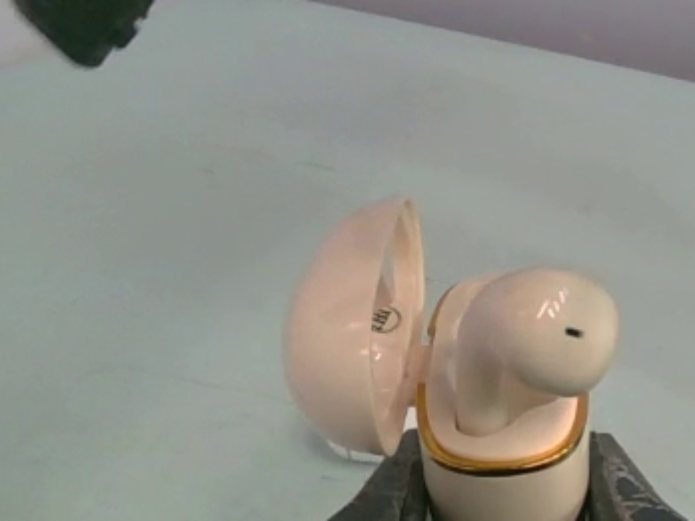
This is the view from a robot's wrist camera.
Q1. please estimate depth for the pink earbud at (518, 346)
Reply in plain English.
A1. The depth is 3.6 in.

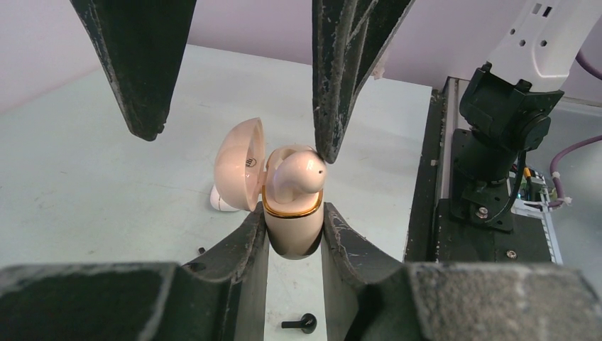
Q2. please estimate depth for the black earbud at (301, 323)
Reply in plain English.
A2. The depth is 10.9 in.

